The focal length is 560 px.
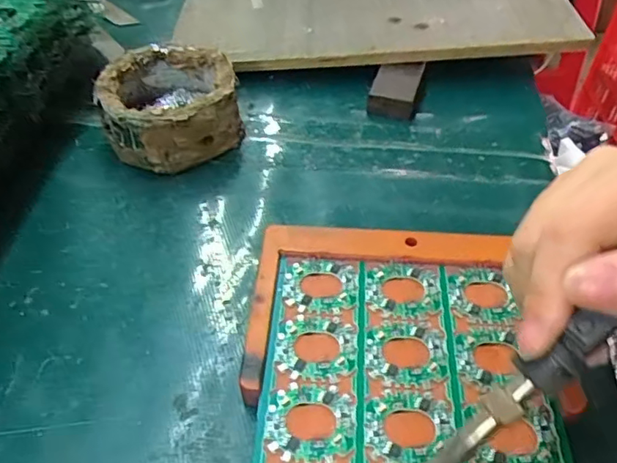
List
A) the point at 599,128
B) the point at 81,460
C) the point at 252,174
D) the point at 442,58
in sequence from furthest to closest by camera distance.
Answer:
1. the point at 599,128
2. the point at 442,58
3. the point at 252,174
4. the point at 81,460

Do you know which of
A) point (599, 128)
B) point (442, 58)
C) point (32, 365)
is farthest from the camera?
point (599, 128)

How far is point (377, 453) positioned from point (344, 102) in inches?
9.66

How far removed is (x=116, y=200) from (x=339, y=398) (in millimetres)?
177

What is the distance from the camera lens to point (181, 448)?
0.228 metres

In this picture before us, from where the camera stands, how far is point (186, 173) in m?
0.336

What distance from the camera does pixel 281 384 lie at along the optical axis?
0.235 m

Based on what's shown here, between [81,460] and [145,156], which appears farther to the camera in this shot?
[145,156]

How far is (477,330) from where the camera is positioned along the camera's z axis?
0.253 m

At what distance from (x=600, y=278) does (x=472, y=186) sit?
6.86 inches

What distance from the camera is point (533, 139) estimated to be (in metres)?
0.362

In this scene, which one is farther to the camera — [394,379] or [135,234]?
[135,234]

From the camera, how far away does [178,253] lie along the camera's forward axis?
29.6cm

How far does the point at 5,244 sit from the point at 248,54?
20.6cm

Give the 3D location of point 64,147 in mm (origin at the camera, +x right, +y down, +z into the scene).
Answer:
(-151, -52, 346)

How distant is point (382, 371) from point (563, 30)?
0.300 metres

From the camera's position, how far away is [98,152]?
1.142 ft

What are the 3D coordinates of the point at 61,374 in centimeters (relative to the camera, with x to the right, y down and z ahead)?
(-11.0, 6.4, 24.8)

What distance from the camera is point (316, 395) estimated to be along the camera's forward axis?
0.231 m

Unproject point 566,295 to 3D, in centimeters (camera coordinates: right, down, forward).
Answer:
(7.8, 1.9, 16.8)

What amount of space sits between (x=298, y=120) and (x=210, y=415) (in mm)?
207

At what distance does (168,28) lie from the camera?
1.569 feet

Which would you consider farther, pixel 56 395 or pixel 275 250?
pixel 275 250
